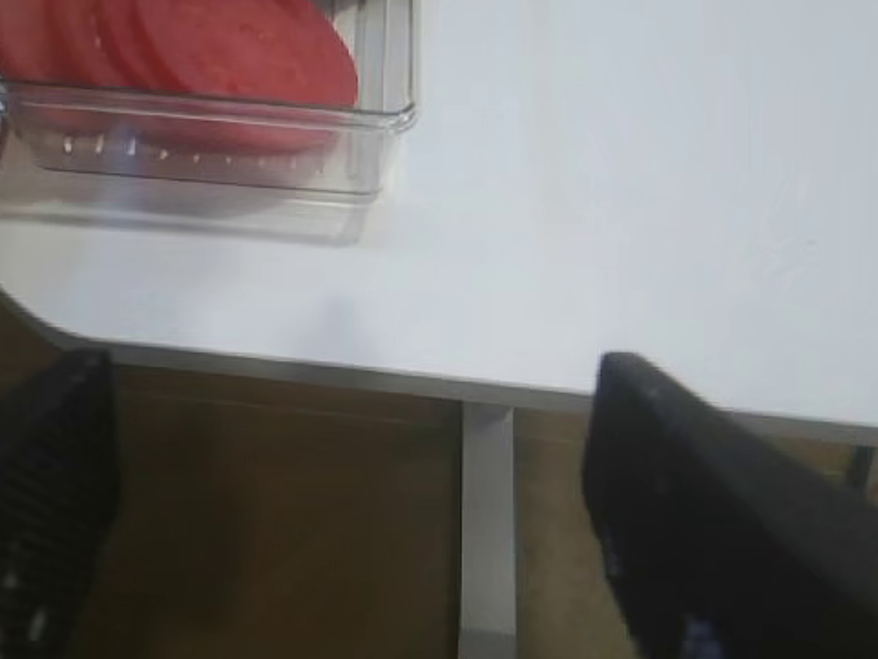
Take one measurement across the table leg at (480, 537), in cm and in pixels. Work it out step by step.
Physical span ≈ 6.8 cm
Opposite edges: (460, 537), (515, 537)
Span in pixels = 515 − 460 = 55 px
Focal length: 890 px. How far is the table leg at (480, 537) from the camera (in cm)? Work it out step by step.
Depth = focal length × physical span / span in pixels = 890 × 6.8 / 55 = 110.0 cm
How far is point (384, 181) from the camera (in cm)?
31.5
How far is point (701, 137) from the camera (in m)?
0.34
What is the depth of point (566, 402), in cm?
28.7
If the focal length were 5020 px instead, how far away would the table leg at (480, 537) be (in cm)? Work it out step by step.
Depth = focal length × physical span / span in pixels = 5020 × 6.8 / 55 = 620.7 cm
